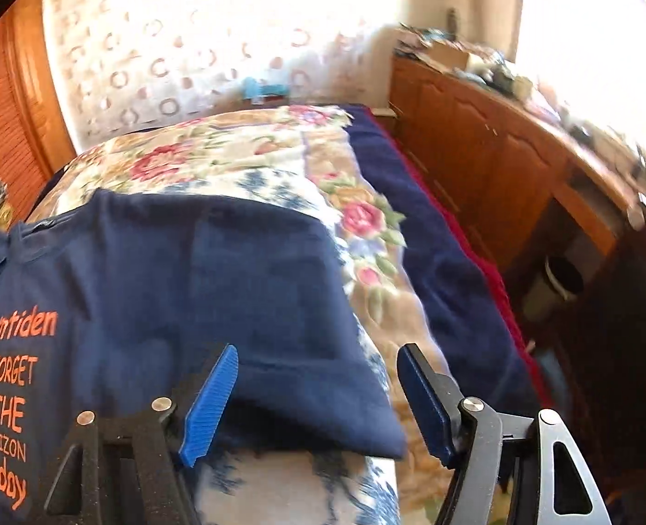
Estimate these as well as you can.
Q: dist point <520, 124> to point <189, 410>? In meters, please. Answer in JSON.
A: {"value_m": 1.022}
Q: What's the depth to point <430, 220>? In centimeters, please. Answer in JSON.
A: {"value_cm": 52.0}
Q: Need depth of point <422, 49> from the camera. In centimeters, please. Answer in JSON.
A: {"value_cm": 117.8}
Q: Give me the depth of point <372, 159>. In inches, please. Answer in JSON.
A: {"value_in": 26.4}
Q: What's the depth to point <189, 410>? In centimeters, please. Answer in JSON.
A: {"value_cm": 6.4}
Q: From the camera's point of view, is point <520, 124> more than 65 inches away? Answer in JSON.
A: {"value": false}
